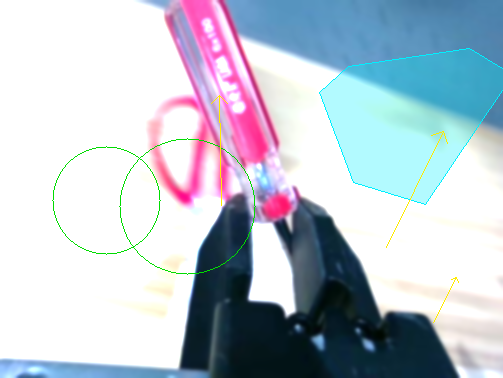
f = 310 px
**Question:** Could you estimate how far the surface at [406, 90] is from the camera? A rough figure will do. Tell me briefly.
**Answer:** Roughly 28 centimeters from the viewpoint.

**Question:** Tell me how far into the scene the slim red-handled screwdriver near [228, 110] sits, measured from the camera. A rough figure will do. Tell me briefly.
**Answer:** Depth: 11 centimeters.

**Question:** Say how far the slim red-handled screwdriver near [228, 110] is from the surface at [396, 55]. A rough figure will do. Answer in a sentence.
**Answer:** That's roughly 23 centimeters.

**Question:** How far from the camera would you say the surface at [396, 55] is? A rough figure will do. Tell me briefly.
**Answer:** Depth: 27 centimeters.

